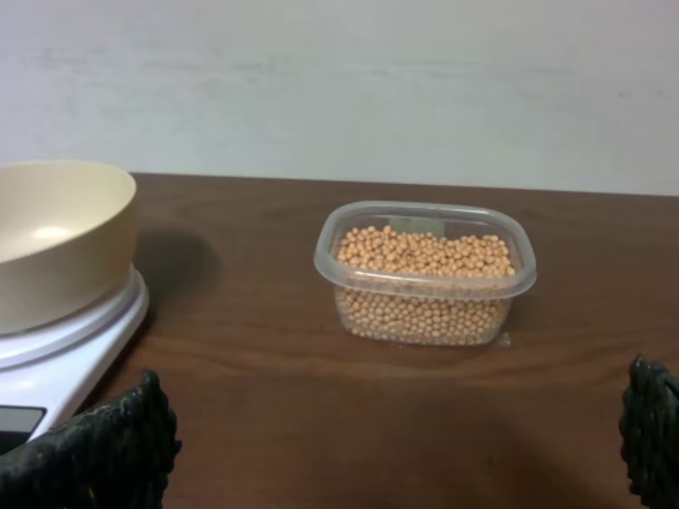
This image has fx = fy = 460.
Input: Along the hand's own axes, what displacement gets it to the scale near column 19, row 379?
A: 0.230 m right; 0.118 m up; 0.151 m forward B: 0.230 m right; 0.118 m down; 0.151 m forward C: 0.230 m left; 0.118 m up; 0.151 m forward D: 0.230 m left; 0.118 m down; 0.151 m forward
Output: D: 0.230 m left; 0.118 m down; 0.151 m forward
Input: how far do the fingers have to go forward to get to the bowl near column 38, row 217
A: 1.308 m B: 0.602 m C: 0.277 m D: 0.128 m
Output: C: 0.277 m
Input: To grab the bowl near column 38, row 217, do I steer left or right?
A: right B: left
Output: B: left
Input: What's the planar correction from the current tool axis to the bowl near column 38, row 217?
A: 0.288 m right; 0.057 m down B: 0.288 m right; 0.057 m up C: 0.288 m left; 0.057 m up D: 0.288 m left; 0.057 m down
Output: D: 0.288 m left; 0.057 m down
